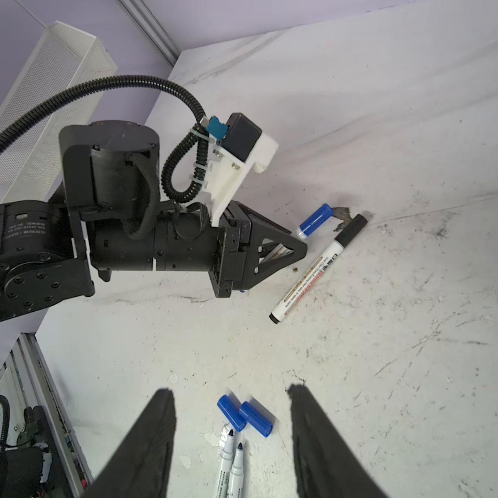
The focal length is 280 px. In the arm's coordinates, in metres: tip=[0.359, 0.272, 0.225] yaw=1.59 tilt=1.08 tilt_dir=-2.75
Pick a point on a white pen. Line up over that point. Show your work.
White pen: at (237, 471)
Going straight down, the gripper lands at: (355, 402)
Error right in the picture ≈ -0.120 m
Error up in the picture ≈ -0.055 m
Picture right, in the arm's axes = (cos(yaw), sin(yaw)) = (cos(1.59), sin(1.59)) = (-0.019, 1.000)
Picture up, in the arm's axes = (-sin(yaw), cos(yaw)) = (-1.000, -0.019)
Move = error right · picture right + error up · picture up = -0.120 · (-0.019, 1.000) + (-0.055) · (-1.000, -0.019) = (0.057, -0.119) m
Target = tip + move = (0.359, 0.272) + (0.057, -0.119) = (0.416, 0.153) m
Distance to move = √(0.057² + (-0.119)²) = 0.132 m
Lined up before moving (within 0.02 m)? 0.132 ≥ 0.02, so no
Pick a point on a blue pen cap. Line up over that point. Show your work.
Blue pen cap: at (320, 216)
Going straight down, the gripper lands at: (355, 402)
Error right in the picture ≈ 0.004 m
Error up in the picture ≈ 0.164 m
Picture right, in the arm's axes = (cos(yaw), sin(yaw)) = (cos(1.59), sin(1.59)) = (-0.019, 1.000)
Picture up, in the arm's axes = (-sin(yaw), cos(yaw)) = (-1.000, -0.019)
Move = error right · picture right + error up · picture up = 0.004 · (-0.019, 1.000) + 0.164 · (-1.000, -0.019) = (-0.164, 0.001) m
Target = tip + move = (0.359, 0.272) + (-0.164, 0.001) = (0.195, 0.273) m
Distance to move = √((-0.164)² + 0.001²) = 0.164 m
Lined up before moving (within 0.02 m)? 0.164 ≥ 0.02, so no
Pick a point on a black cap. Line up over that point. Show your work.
Black cap: at (358, 222)
Going straight down, the gripper lands at: (355, 402)
Error right in the picture ≈ 0.039 m
Error up in the picture ≈ 0.148 m
Picture right, in the arm's axes = (cos(yaw), sin(yaw)) = (cos(1.59), sin(1.59)) = (-0.019, 1.000)
Picture up, in the arm's axes = (-sin(yaw), cos(yaw)) = (-1.000, -0.019)
Move = error right · picture right + error up · picture up = 0.039 · (-0.019, 1.000) + 0.148 · (-1.000, -0.019) = (-0.149, 0.036) m
Target = tip + move = (0.359, 0.272) + (-0.149, 0.036) = (0.210, 0.308) m
Distance to move = √((-0.149)² + 0.036²) = 0.153 m
Lined up before moving (within 0.02 m)? 0.153 ≥ 0.02, so no
